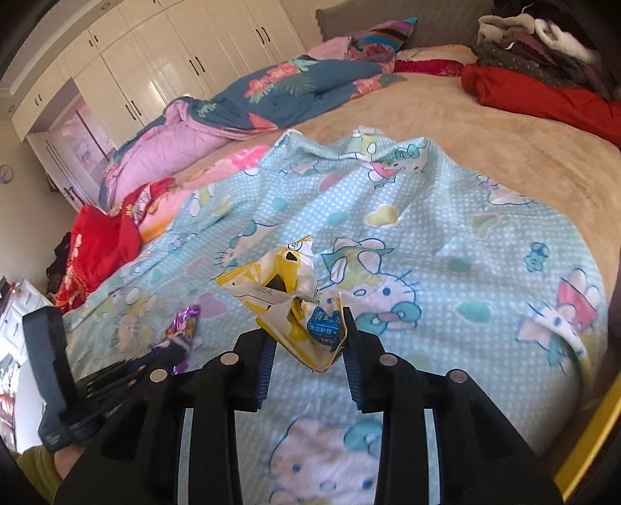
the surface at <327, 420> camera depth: 13.1 centimetres
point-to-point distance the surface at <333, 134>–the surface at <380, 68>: 59.4 centimetres
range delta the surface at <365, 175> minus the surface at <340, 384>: 12.2 centimetres
